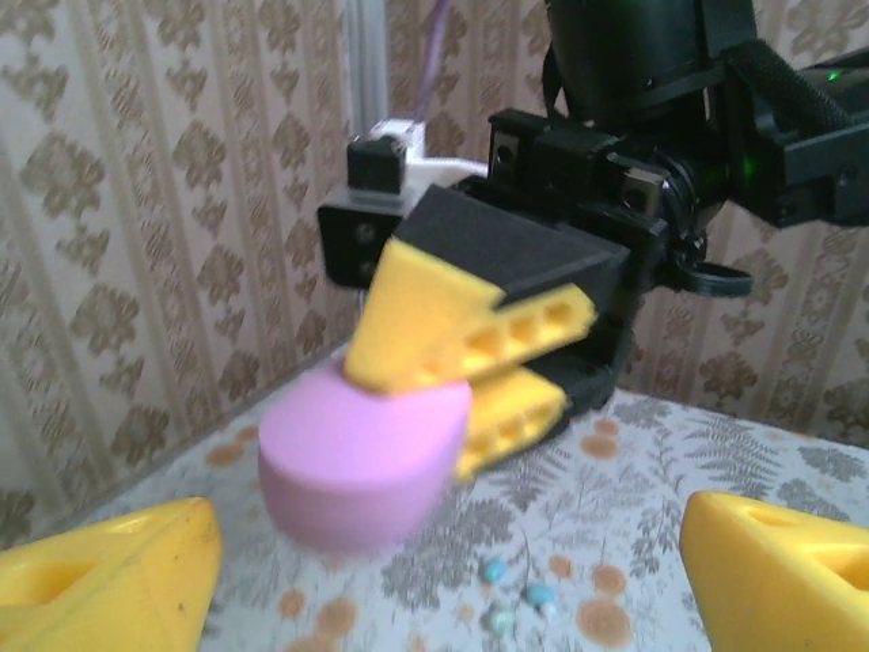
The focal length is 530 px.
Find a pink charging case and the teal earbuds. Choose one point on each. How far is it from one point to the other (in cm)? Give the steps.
Pink charging case: at (356, 469), depth ≈ 10.3 cm
Teal earbuds: at (541, 594), depth ≈ 40.8 cm
Gap across the image ≈ 20.4 cm
Depth gap = 40.8 − 10.3 = 30.5 cm
Distance = √(gap across the image² + depth gap²) = √(20.4² + 30.5²) = 36.7 cm
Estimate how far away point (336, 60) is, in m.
0.714
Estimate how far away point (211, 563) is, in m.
0.091
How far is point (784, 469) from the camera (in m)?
0.554
